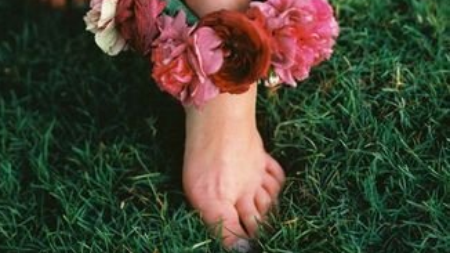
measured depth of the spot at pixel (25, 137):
55.2 in
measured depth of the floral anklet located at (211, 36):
48.6 in
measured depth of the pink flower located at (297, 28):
49.3 in
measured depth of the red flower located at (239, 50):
48.4 in
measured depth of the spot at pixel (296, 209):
51.6 in
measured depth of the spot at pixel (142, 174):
53.1 in
